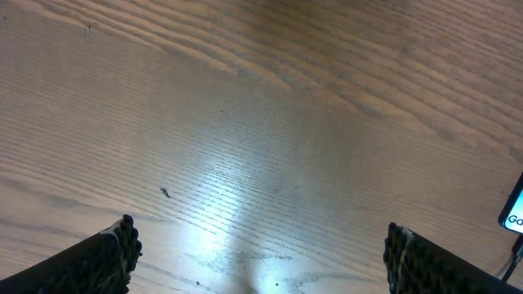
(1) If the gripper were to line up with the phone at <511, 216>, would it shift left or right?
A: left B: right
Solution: B: right
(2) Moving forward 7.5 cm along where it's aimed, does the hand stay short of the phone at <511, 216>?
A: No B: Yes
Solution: B: Yes
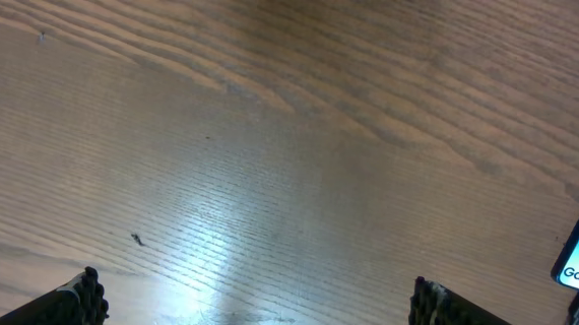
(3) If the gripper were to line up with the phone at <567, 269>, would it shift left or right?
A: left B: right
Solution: B: right
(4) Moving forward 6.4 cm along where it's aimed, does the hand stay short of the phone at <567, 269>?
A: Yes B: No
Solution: A: Yes
